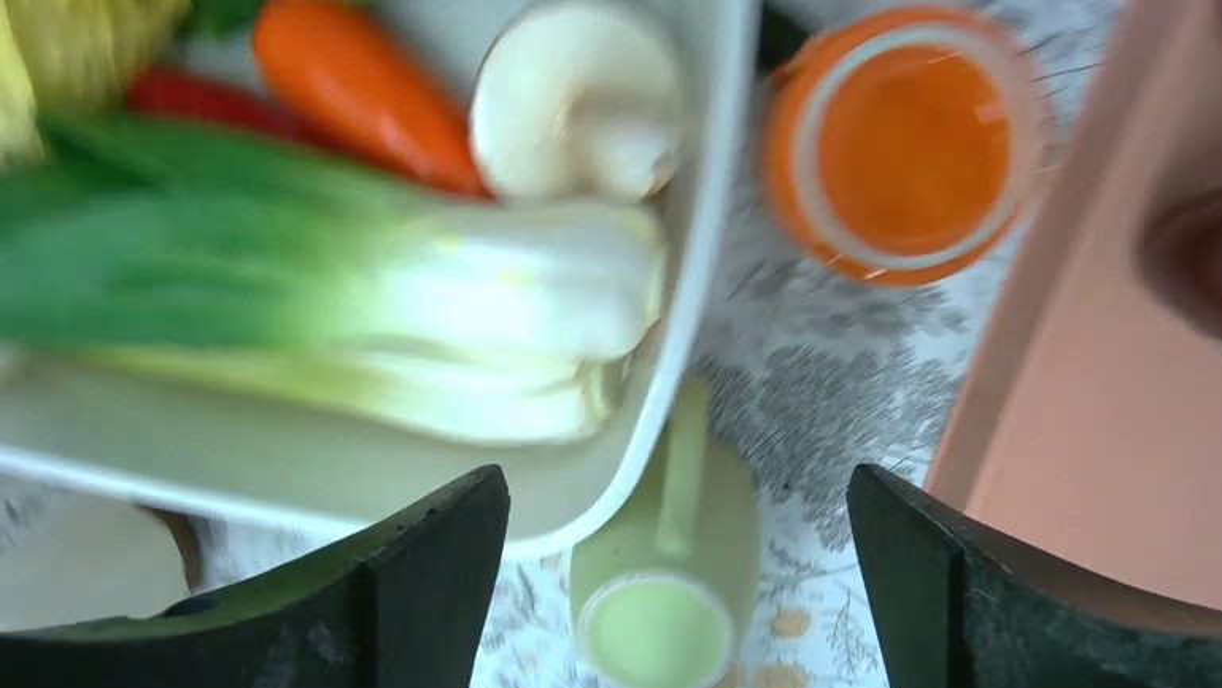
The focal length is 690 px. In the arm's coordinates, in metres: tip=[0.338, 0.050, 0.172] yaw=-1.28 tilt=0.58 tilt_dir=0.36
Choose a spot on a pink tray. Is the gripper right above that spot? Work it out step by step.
Pink tray: at (1135, 452)
Going straight down, the gripper lands at: (690, 365)
Error right in the picture ~ 0.196 m
Error up in the picture ~ -0.057 m
Picture right, in the arm's axes = (cos(yaw), sin(yaw)) = (cos(-1.28), sin(-1.28)) = (0.287, -0.958)
Picture up, in the arm's axes = (-sin(yaw), cos(yaw)) = (0.958, 0.287)
Move = error right * picture right + error up * picture up = 0.196 * (0.287, -0.958) + (-0.057) * (0.958, 0.287) = (0.002, -0.204) m
New position = tip + move = (0.338, 0.050) + (0.002, -0.204) = (0.340, -0.154) m
Distance to move = sqrt(0.002**2 + (-0.204)**2) = 0.204 m
Lined up (within 0.02 m)? 0.204 >= 0.02, so no
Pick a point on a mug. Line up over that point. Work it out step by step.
Mug: at (666, 564)
Going straight down, the gripper lands at: (690, 365)
Error right in the picture ~ -0.007 m
Error up in the picture ~ -0.067 m
Picture right, in the arm's axes = (cos(yaw), sin(yaw)) = (cos(-1.28), sin(-1.28)) = (0.287, -0.958)
Picture up, in the arm's axes = (-sin(yaw), cos(yaw)) = (0.958, 0.287)
Move = error right * picture right + error up * picture up = -0.007 * (0.287, -0.958) + (-0.067) * (0.958, 0.287) = (-0.066, -0.013) m
New position = tip + move = (0.338, 0.050) + (-0.066, -0.013) = (0.272, 0.037) m
Distance to move = sqrt((-0.066)**2 + (-0.013)**2) = 0.067 m
Already lined up (within 0.02 m)? 0.067 >= 0.02, so no
